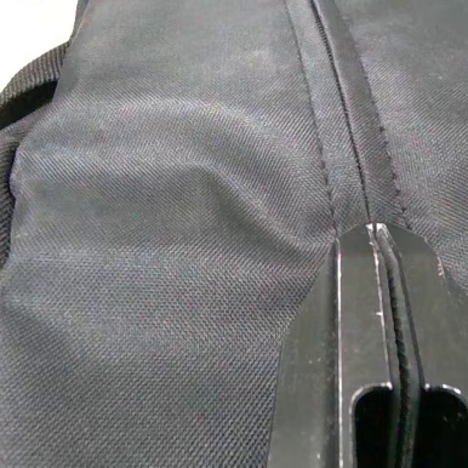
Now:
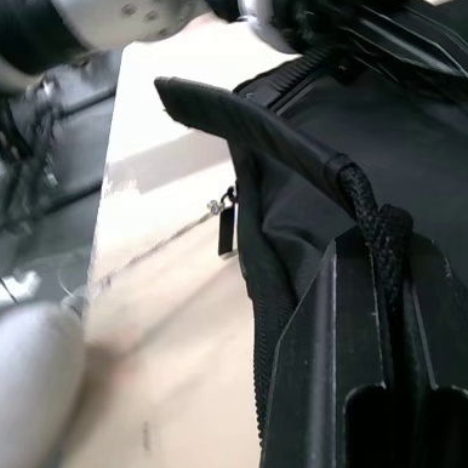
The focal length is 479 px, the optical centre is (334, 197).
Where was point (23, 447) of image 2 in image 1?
out of view
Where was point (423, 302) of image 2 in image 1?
on the gripper
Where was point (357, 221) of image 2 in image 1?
on the gripper
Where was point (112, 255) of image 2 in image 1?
out of view
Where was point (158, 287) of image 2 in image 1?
out of view
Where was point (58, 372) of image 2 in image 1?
out of view
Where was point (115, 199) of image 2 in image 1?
out of view
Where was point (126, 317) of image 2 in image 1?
out of view
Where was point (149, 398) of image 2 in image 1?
out of view
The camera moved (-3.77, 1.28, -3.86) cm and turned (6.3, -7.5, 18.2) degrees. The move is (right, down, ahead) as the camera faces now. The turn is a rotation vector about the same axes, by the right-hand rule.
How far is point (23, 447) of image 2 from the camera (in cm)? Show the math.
In image 1: out of view, so can't triangulate
Depth ≈ 15.8 cm
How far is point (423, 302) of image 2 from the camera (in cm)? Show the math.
In image 1: it moves with the camera, so can't triangulate
Depth ≈ 6.8 cm
